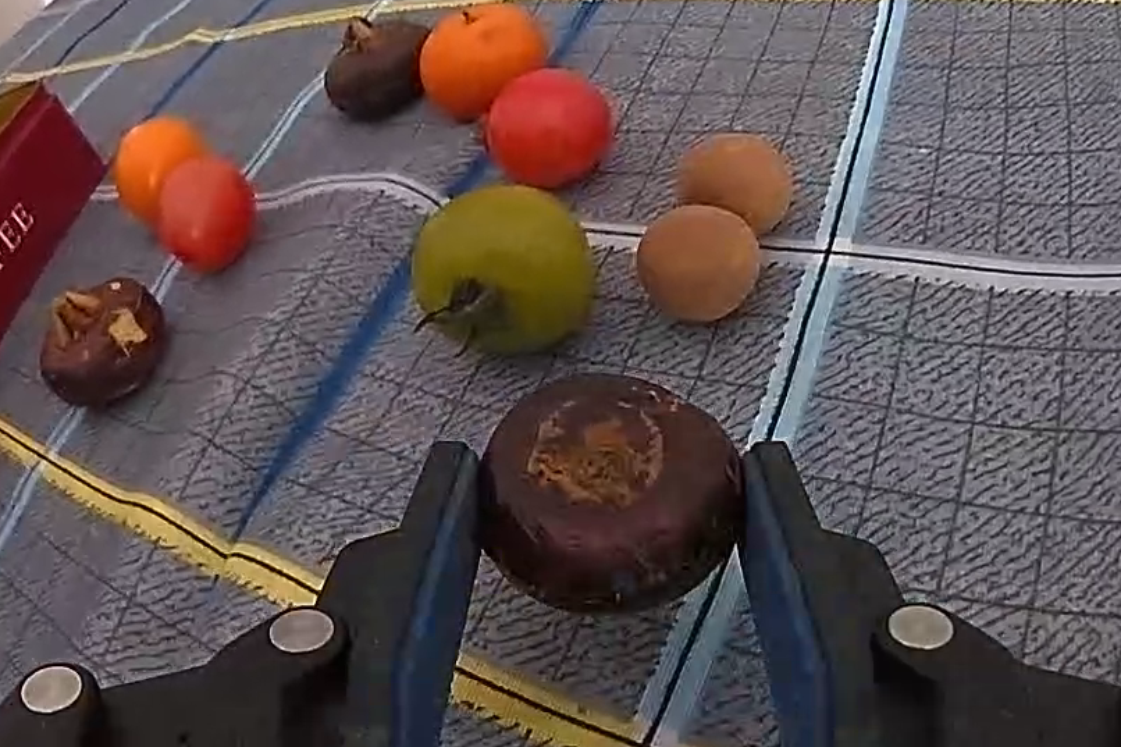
The answer for where the dark brown round fruit at (616,486) is vertically in the image relative to the green fruit at (501,260) is down.
toward the dark brown round fruit at (616,486), the camera-relative depth direction for the green fruit at (501,260): closer
